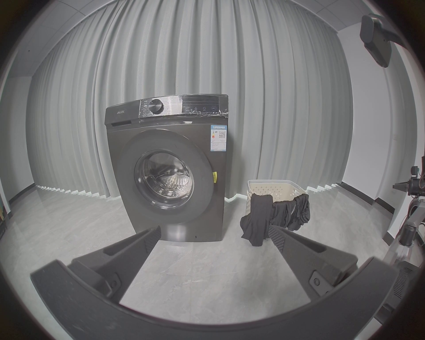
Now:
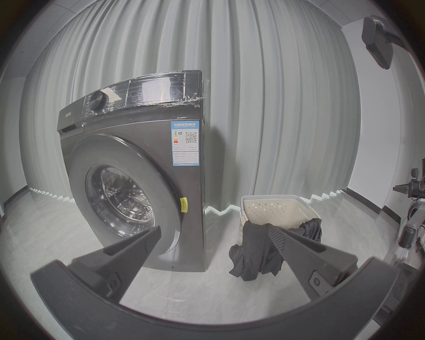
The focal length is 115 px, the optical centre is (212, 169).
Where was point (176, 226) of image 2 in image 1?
[210, 192]
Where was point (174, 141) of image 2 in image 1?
[212, 136]
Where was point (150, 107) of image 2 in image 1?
[198, 115]
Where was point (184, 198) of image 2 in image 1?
[215, 172]
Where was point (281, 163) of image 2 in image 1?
[279, 157]
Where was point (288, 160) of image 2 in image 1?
[285, 154]
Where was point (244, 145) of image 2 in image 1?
[248, 142]
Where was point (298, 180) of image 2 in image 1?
[294, 172]
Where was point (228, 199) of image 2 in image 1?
[235, 188]
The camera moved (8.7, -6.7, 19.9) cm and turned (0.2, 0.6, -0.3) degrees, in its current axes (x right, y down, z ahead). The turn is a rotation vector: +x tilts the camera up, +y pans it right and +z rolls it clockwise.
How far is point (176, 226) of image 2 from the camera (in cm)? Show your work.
Same point in image 1: (210, 192)
Lens distortion: too large to triangulate
Depth by eye ~ 29.8 cm
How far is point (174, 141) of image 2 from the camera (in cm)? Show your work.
Same point in image 1: (212, 136)
Lens distortion: small
With the camera's turn undone = (212, 136) rotated by (-0.2, -0.6, 0.3) degrees = (211, 136)
Disparity in x = 211 - 174 = 37 px
Pixels from centre = 211 - 212 = -1 px
Depth = (focal length * move right - pixels from centre * move ahead) / disparity = (115 * 8.7 - (-1) * 19.9) / 37 = (1000.5 - (-19.9)) / 37 = 1020.4 / 37 = 27.6 cm
